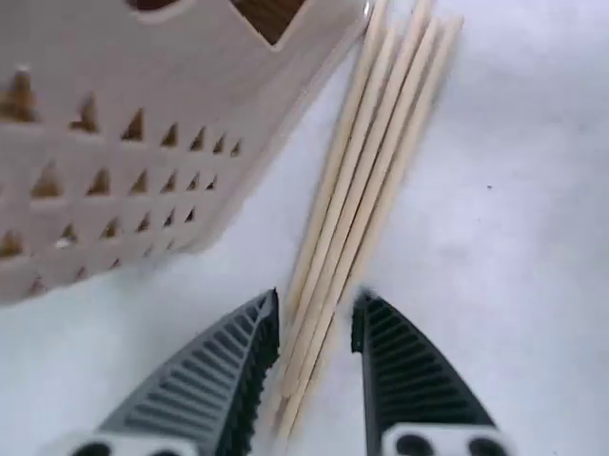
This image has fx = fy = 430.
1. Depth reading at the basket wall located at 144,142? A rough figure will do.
11 centimetres
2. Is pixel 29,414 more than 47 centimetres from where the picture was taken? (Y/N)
N
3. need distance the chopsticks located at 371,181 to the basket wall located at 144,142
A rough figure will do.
10 centimetres
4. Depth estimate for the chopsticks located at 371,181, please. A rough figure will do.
18 centimetres
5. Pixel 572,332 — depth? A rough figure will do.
17 centimetres
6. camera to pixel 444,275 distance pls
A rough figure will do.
18 centimetres
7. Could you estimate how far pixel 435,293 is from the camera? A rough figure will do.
18 centimetres
